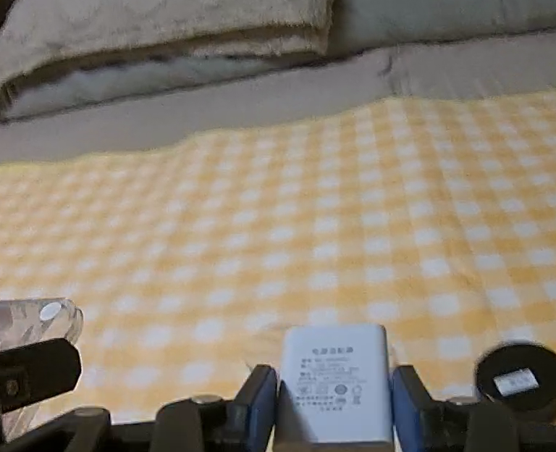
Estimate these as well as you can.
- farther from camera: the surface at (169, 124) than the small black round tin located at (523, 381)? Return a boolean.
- true
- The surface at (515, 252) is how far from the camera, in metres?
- About 0.358 m from the camera.
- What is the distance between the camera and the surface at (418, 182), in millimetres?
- Somewhere near 467 mm.
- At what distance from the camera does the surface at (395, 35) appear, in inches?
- Roughly 35.7 in.
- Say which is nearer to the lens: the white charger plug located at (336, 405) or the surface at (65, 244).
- The white charger plug located at (336, 405) is nearer the lens.
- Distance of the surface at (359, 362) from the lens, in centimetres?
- 13.4 cm from the camera.
